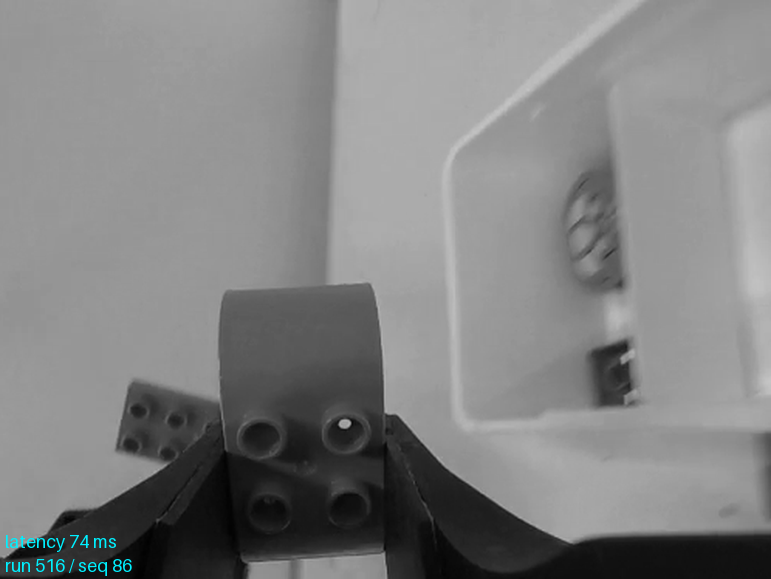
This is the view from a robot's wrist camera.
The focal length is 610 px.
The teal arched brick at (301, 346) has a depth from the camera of 4.8 inches.
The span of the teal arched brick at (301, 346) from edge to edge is 1.2 inches.
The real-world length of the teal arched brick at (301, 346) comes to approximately 2.2 inches.
